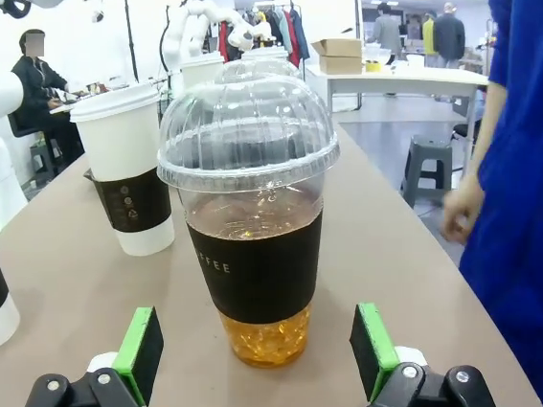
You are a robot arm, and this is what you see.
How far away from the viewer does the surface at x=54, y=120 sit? 237.3 cm
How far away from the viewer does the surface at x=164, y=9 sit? 238.1 cm
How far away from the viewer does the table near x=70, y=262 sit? 34.3 cm
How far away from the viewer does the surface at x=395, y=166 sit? 280.8 cm
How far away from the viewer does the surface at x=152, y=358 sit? 11.3 cm
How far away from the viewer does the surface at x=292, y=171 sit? 13.9 cm
